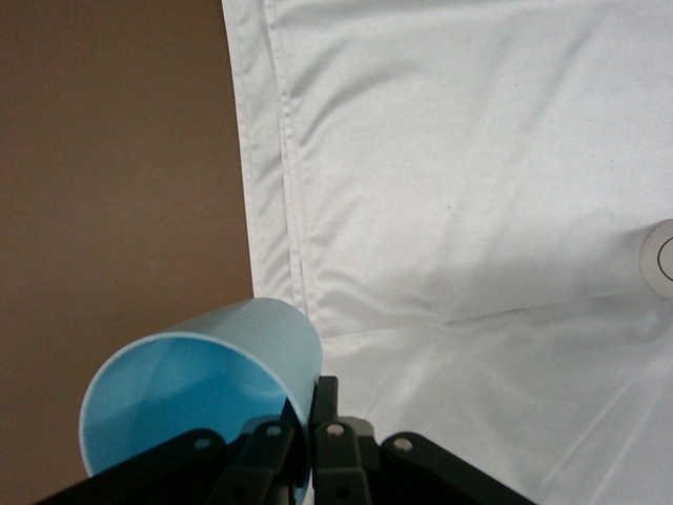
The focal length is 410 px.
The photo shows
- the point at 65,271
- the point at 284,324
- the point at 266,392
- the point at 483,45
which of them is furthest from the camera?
the point at 65,271

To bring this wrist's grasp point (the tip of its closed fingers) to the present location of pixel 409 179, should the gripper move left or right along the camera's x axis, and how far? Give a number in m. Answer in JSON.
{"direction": "right", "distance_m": 0.083}

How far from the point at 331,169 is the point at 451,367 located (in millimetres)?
249

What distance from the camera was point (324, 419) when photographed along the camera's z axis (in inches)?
5.05

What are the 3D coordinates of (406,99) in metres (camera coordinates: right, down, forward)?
(0.068, -0.162, 0.417)

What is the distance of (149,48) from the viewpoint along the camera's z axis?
1.368ft

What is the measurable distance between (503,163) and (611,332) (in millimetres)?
219

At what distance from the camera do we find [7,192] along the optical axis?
0.43 metres

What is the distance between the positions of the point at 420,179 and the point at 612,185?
0.20 meters

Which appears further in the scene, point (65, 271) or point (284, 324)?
point (65, 271)

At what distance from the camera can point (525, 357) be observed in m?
0.44

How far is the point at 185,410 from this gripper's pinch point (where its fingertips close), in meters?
0.06

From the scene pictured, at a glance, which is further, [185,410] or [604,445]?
[604,445]

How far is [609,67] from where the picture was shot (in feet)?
1.35

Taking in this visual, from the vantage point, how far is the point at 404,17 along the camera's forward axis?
40.8 centimetres

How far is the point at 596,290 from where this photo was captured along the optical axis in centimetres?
43.4

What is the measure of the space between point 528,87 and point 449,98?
0.08m

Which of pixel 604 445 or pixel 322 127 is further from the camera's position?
pixel 604 445

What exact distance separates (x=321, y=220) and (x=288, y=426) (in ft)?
1.06

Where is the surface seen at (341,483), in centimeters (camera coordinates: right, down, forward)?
(0.0, 4.9, 8.8)

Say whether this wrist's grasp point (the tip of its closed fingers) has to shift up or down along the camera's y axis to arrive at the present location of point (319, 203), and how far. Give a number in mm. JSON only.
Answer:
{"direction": "up", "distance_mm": 118}

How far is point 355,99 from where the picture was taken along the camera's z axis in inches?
16.46

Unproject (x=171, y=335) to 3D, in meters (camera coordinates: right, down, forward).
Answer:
(-0.052, 0.024, 0.125)

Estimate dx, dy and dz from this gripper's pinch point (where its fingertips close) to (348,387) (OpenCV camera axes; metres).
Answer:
(0.020, 0.081, 0.283)

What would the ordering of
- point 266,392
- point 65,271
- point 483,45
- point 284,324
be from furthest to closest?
point 65,271, point 483,45, point 266,392, point 284,324

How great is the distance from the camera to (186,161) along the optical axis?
428 millimetres

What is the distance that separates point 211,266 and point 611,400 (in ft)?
1.51
